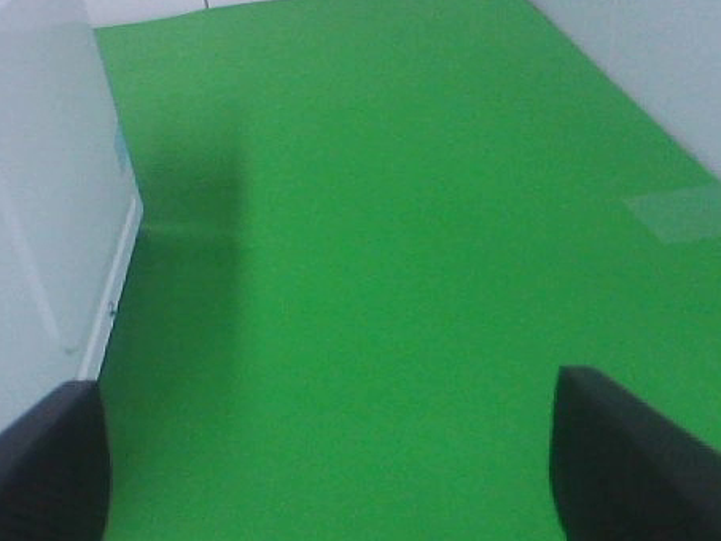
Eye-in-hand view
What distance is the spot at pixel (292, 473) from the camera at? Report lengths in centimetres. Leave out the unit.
36.9

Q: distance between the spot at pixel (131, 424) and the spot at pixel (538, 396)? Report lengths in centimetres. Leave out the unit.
20.0

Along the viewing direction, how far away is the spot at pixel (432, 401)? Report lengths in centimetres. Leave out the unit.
40.6

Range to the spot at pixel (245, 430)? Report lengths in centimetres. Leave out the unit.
38.9

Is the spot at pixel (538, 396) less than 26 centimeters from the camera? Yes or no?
No

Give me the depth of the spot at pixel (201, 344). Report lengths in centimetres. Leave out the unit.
44.0

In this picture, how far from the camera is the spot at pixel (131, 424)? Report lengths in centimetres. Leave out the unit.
39.0

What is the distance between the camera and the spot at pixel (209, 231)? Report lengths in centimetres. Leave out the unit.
53.4

